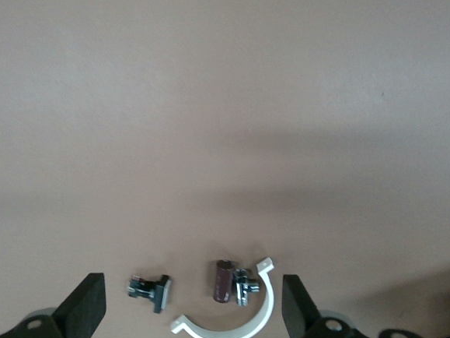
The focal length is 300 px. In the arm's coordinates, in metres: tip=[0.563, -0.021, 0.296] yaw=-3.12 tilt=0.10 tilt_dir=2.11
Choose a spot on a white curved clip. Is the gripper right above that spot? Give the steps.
White curved clip: pixel (238, 335)
Spot straight below the gripper: (195, 184)
Offset right in the picture ≈ 0.062 m
Offset up in the picture ≈ -0.259 m
Picture right, in the arm's axes = (cos(yaw), sin(yaw)) = (cos(-3.12), sin(-3.12)) = (-1.000, -0.022)
Picture up, in the arm's axes = (-sin(yaw), cos(yaw)) = (0.022, -1.000)
Move = offset right × picture right + offset up × picture up = 0.062 × (-1.000, -0.022) + (-0.259) × (0.022, -1.000) = (-0.068, 0.258) m
Goal = tip + move = (0.563, -0.021) + (-0.068, 0.258) = (0.495, 0.237) m
Length of the move = √((-0.068)² + 0.258²) = 0.267 m
Lined up (within 0.02 m)? 0.267 ≥ 0.02, so no
